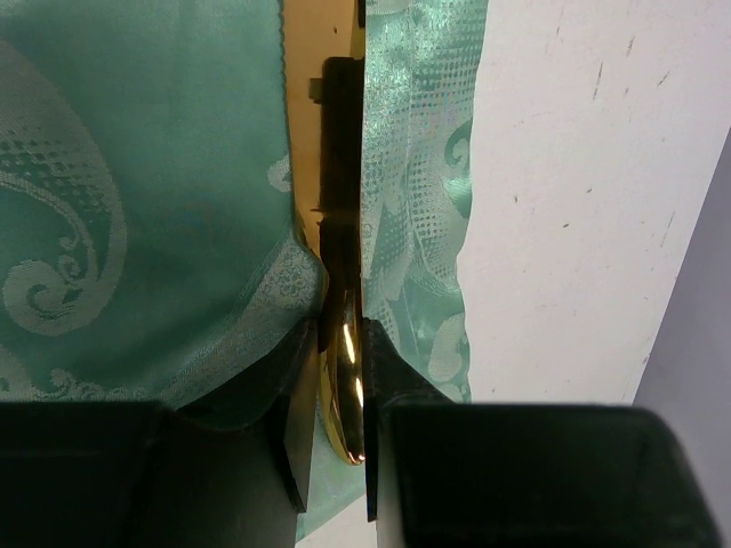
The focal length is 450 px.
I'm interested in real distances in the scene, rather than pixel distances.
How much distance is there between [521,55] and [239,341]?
0.140 m

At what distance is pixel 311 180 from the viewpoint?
0.121 m

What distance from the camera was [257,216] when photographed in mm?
119

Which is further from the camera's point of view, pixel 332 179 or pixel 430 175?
pixel 430 175

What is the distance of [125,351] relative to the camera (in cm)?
11.1

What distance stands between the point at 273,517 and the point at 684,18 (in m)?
0.279

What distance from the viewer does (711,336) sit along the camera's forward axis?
0.422 m

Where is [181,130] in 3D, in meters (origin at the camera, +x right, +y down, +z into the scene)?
(-0.039, -0.033, 0.099)

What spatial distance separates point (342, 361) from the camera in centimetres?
14.9

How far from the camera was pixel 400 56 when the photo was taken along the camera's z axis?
12.6 centimetres

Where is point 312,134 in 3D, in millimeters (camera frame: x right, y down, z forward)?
(-11, -37, 115)

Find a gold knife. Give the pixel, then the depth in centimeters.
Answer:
[346, 378], 15.3 centimeters

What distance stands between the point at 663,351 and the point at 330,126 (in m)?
0.494

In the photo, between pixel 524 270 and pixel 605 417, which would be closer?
pixel 605 417

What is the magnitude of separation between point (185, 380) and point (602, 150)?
0.706ft

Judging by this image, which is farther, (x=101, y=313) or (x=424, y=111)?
(x=424, y=111)

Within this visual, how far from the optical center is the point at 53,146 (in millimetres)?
86

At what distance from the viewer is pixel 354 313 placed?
144 mm
